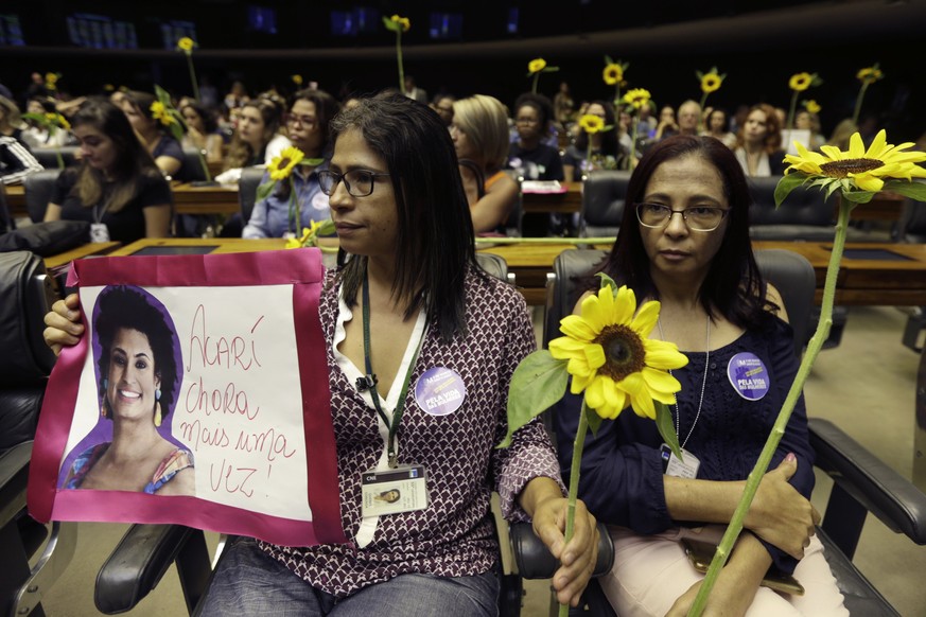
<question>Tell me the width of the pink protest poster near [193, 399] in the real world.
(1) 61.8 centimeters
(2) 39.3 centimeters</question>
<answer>2</answer>
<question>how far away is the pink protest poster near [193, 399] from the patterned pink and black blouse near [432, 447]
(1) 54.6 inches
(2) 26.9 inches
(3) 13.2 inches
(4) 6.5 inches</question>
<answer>3</answer>
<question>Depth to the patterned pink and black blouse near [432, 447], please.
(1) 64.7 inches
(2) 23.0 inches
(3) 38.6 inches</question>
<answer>3</answer>
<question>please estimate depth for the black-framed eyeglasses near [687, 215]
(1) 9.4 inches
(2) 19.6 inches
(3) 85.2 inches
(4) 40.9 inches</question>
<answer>4</answer>
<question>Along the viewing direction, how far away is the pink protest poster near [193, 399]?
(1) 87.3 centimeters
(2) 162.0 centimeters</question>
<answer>1</answer>
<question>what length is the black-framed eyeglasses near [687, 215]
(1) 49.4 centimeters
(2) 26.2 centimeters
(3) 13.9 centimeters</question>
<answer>3</answer>
